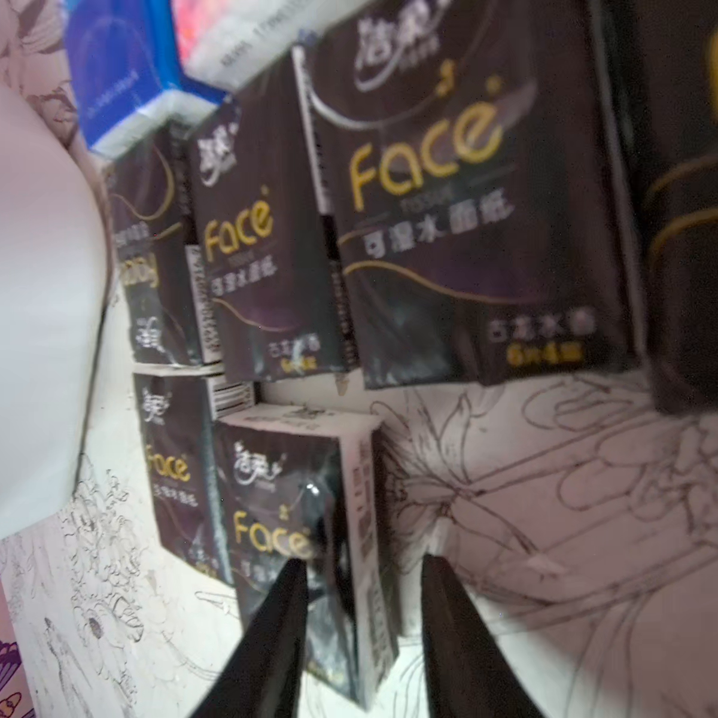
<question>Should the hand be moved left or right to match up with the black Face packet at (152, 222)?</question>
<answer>Left.</answer>
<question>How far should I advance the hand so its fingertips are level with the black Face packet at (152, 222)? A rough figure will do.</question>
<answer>0.05m.</answer>
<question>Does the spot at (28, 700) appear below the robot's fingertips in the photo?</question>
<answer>Yes.</answer>
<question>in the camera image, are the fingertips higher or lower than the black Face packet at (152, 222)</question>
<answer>Lower.</answer>
